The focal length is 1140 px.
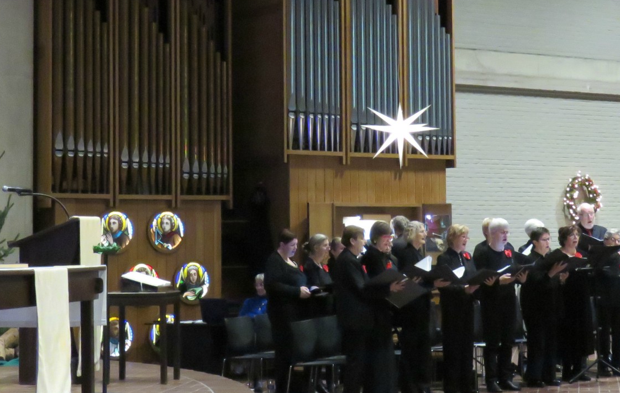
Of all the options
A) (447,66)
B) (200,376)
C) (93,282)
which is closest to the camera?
(93,282)

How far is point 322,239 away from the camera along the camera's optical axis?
1011 centimetres

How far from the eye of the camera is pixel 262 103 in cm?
1216

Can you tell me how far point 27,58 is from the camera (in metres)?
10.9

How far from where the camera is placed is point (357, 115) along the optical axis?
12.5m

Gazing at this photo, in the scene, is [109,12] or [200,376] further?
[109,12]

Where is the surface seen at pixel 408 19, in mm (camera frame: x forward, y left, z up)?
(12939, -1121, 2021)

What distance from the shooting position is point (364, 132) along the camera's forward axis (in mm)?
12499

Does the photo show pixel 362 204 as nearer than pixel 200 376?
No

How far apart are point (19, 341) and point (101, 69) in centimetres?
416

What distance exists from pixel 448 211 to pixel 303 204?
192cm

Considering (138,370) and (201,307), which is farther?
(201,307)

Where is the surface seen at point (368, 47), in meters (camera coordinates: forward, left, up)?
(12.58, -0.65, 1.65)

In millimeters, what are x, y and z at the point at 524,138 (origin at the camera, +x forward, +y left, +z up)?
(15239, -2894, 782)

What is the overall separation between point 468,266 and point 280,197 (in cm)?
259

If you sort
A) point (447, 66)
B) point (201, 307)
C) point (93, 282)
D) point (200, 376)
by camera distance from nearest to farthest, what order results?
point (93, 282) → point (200, 376) → point (201, 307) → point (447, 66)

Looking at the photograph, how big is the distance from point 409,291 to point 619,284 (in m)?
3.09

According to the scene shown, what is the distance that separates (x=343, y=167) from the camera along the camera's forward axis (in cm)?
1242

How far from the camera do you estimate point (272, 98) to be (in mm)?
12050

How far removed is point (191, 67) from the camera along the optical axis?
11792mm

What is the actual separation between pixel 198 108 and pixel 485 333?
3.77m

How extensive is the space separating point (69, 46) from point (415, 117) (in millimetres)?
3983

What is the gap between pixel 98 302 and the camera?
7.03m
